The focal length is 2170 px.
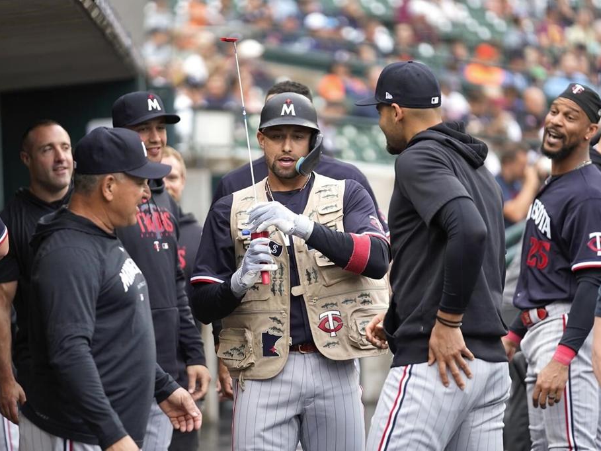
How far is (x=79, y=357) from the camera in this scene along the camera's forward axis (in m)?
7.14

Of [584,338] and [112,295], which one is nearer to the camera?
[112,295]

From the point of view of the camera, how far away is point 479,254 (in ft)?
25.4

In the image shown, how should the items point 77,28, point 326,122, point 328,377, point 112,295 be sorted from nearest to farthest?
1. point 112,295
2. point 328,377
3. point 77,28
4. point 326,122

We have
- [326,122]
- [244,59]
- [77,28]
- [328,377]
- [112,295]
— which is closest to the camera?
[112,295]

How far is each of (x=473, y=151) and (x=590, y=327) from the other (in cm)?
142

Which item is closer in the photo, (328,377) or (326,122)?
(328,377)

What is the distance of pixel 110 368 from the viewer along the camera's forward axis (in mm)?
7611

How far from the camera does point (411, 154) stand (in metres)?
8.10

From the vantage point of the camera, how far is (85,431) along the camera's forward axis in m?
7.70

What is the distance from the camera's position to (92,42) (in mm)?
12715

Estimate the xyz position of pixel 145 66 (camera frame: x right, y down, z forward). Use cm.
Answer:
(-119, -122, 1670)

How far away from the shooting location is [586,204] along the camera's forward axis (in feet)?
32.7

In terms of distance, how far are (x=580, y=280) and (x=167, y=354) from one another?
1966mm

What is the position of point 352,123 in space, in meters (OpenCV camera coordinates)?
(0.68, -1.33, 28.55)

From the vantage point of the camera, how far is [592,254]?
968cm

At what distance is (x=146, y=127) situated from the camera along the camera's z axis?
10.8 m

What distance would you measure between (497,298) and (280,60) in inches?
1142

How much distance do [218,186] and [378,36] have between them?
2791 centimetres

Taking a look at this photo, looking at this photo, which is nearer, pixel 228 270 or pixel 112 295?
pixel 112 295

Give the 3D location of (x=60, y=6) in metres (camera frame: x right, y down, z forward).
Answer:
(-1.14, -1.04, 10.32)

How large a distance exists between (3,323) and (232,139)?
57.2 ft

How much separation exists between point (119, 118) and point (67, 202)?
0.62m
